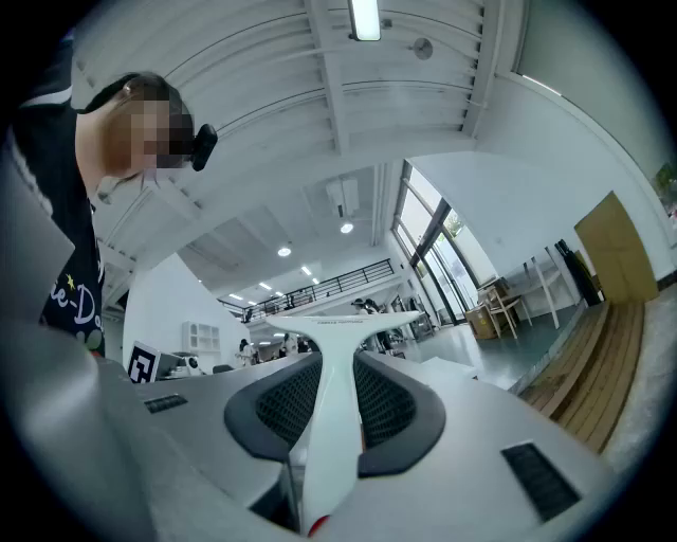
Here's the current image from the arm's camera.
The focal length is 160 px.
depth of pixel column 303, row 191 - 15.9 feet
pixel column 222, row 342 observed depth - 11.0 feet
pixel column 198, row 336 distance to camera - 8.7 feet
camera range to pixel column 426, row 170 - 9.1 feet
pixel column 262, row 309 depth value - 22.6 feet
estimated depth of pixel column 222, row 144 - 3.4 feet
